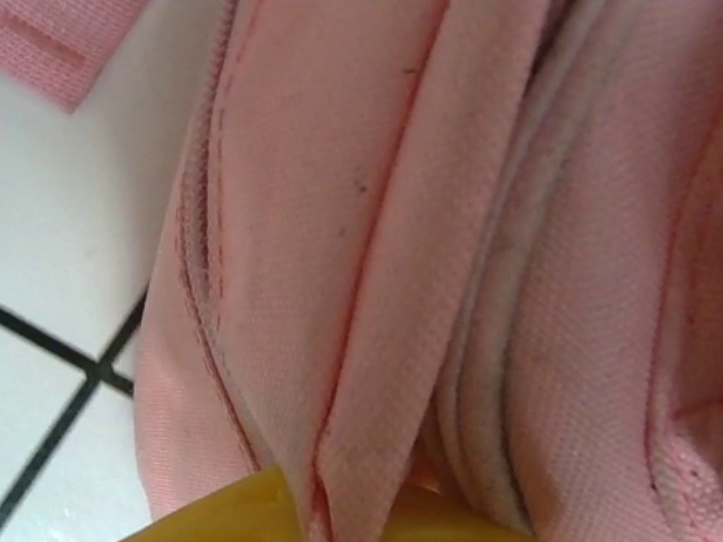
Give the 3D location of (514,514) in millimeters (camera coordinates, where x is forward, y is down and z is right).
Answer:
(77, 28, 18)

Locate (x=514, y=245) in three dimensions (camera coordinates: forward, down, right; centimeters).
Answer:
(7.3, -0.3, 1.7)

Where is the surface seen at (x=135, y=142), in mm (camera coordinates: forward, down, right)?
(145, -29, -51)

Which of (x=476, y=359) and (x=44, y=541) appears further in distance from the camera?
(x=44, y=541)

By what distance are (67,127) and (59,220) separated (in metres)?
0.02

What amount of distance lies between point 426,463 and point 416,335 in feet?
0.07

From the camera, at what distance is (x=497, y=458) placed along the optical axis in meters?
0.08

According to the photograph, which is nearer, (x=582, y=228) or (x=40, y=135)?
(x=582, y=228)

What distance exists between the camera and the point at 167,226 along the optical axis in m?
0.14

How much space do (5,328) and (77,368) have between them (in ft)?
0.06

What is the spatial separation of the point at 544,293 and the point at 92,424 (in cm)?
11.7

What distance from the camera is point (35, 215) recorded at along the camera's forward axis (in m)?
0.14

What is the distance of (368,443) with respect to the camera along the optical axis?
67 mm

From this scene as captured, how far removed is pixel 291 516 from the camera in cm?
7.5

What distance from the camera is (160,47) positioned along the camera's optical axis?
0.473 ft

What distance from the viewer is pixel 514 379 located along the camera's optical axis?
75 mm

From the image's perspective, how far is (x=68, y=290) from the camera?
0.14 metres

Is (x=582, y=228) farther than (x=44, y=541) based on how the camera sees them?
No

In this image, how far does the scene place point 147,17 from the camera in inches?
5.60
